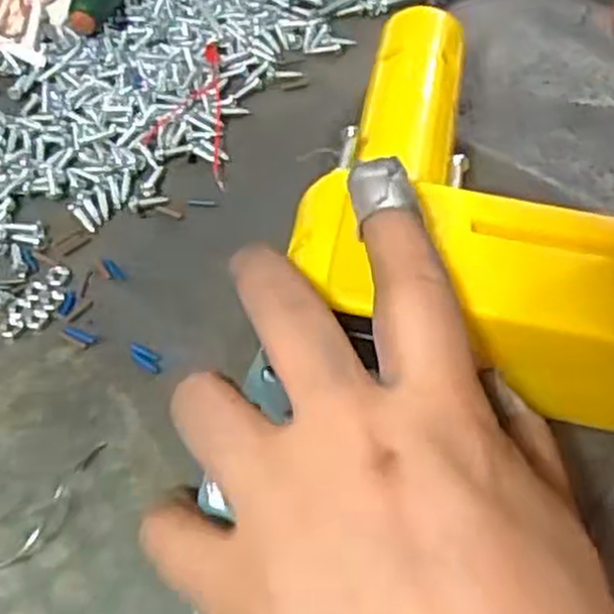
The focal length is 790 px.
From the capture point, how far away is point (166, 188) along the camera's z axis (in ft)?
0.951

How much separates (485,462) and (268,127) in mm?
179

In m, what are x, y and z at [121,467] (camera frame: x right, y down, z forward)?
(-0.054, 0.045, 0.238)

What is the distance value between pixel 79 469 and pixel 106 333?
4.5cm

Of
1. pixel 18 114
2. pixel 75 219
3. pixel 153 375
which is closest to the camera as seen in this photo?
pixel 153 375

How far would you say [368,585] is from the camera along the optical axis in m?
0.158

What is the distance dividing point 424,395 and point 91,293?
13.7 centimetres

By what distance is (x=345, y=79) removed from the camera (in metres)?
0.315

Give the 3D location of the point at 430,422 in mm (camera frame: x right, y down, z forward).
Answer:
(26, 24, 172)

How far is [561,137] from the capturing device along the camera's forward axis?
30.3 centimetres

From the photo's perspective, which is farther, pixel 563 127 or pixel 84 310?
pixel 563 127

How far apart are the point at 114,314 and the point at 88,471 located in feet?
0.172

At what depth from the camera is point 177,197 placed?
288 millimetres

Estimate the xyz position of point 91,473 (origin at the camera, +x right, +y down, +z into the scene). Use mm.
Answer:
(-62, 46, 237)

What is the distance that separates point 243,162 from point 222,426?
0.136m

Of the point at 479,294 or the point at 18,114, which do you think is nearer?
the point at 479,294

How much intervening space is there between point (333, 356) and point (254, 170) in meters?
0.131

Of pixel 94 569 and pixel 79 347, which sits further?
pixel 79 347

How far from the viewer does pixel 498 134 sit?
30.5 centimetres

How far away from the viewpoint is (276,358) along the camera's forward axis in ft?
0.604

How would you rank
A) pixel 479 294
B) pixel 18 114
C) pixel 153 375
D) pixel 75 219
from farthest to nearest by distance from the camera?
1. pixel 18 114
2. pixel 75 219
3. pixel 153 375
4. pixel 479 294

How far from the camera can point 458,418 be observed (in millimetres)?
173

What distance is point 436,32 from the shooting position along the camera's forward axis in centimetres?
28.3
